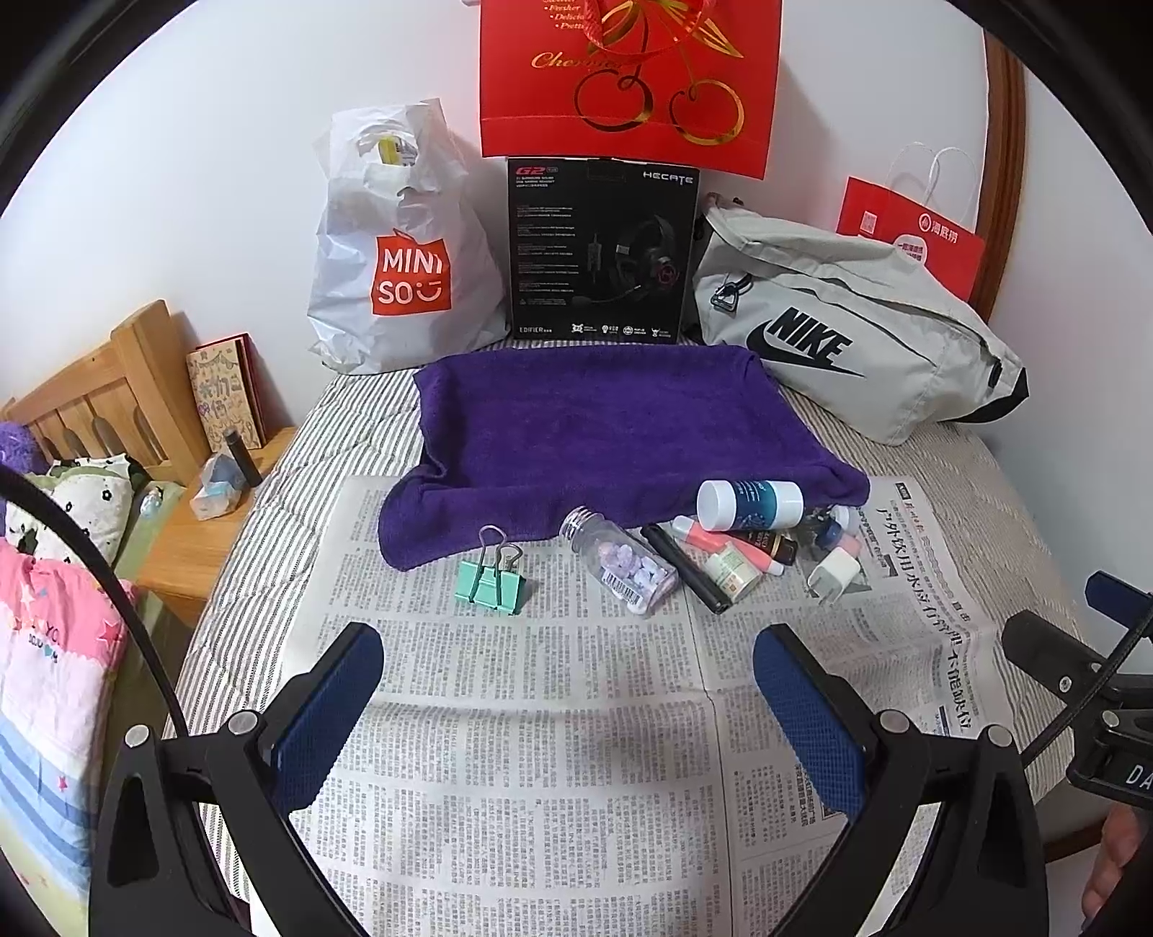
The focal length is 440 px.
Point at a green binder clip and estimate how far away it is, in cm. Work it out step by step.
Location: (490, 587)
Edges: (465, 560), (520, 575)
Apparent span = sqrt((520 - 465)**2 + (575 - 560)**2) = 57 px
Physical span ~ 3.7 cm
Depth = focal length * physical span / apparent span = 440 * 3.7 / 57 = 28.6 cm
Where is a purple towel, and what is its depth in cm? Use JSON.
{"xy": [530, 434], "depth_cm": 39.2}
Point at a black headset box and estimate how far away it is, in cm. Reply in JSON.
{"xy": [598, 232], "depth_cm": 42.8}
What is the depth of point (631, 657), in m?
0.25
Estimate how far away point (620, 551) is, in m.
0.28
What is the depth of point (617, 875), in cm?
16.0
